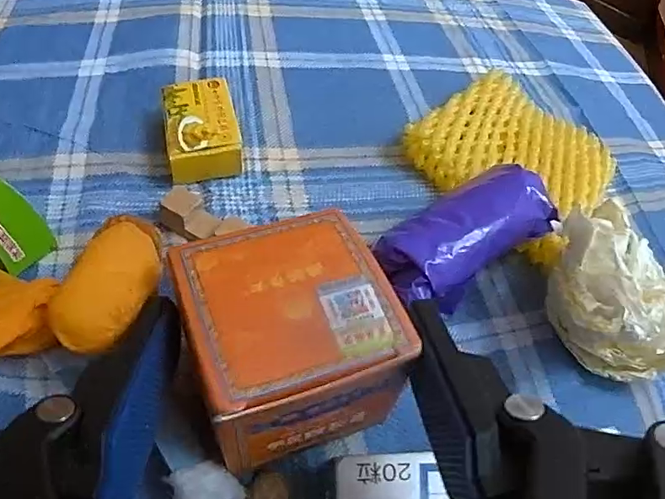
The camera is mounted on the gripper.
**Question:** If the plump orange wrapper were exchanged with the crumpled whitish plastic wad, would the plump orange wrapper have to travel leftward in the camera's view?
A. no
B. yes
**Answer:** A

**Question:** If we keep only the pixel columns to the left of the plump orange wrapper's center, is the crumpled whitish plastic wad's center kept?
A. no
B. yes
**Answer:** A

